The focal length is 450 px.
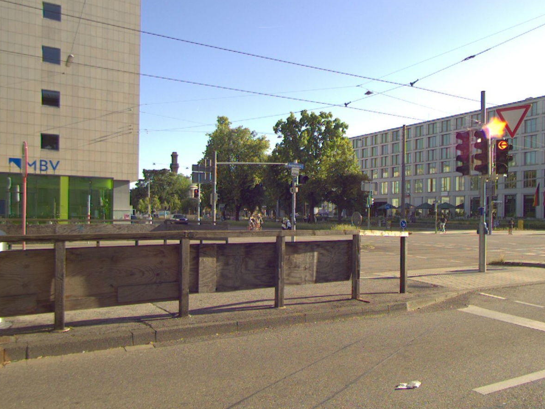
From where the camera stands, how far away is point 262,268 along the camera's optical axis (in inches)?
251

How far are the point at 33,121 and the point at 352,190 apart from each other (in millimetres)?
36745

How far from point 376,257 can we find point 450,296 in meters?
6.91

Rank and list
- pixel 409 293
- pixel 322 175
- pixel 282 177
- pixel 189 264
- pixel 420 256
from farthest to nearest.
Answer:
pixel 282 177
pixel 322 175
pixel 420 256
pixel 409 293
pixel 189 264

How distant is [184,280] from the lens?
19.0 ft

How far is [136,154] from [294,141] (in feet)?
101

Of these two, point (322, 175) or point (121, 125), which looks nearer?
point (121, 125)

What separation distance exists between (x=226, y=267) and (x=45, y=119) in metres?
35.1

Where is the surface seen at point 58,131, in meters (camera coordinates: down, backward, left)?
(-5.53, -36.32, 17.02)

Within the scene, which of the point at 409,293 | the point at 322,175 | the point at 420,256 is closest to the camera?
the point at 409,293

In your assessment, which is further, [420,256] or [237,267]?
[420,256]

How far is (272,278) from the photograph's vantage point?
6473 mm

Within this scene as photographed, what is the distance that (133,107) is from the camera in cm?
3922

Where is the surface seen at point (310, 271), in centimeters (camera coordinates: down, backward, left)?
(97, -684, -57)

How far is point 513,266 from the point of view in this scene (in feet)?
38.4

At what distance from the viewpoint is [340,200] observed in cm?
6083

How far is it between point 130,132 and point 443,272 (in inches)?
1329

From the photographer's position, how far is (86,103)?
37.4 metres

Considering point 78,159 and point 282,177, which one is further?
point 282,177

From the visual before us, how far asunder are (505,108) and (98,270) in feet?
32.8

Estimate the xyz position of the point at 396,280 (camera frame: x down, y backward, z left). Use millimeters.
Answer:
(1321, -8139, -2240)

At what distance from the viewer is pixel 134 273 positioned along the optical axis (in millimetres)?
5494

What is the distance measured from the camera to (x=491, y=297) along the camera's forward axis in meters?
7.91
